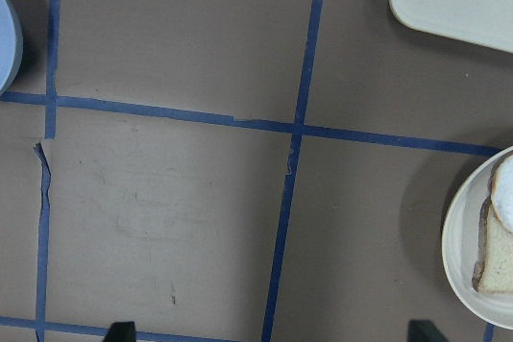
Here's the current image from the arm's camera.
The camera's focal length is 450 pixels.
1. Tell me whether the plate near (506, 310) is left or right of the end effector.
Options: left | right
right
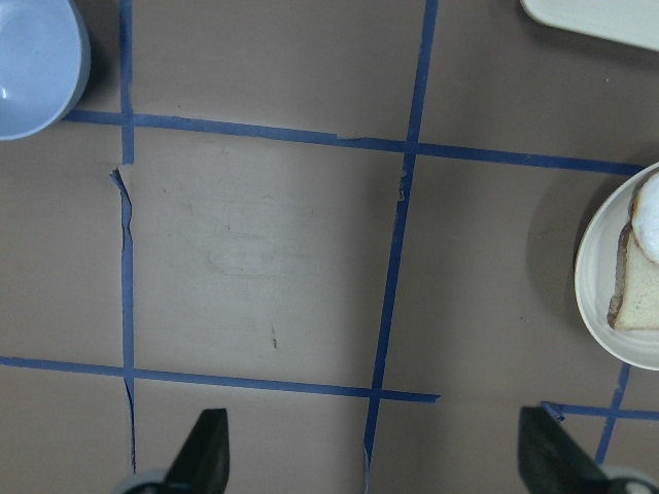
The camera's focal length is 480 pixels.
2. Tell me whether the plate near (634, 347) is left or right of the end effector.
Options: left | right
right
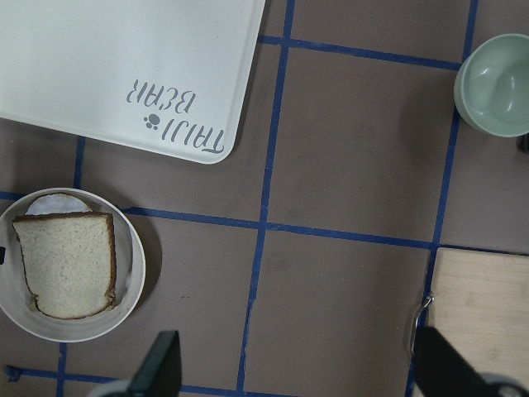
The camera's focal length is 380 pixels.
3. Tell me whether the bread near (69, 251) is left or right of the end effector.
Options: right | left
left
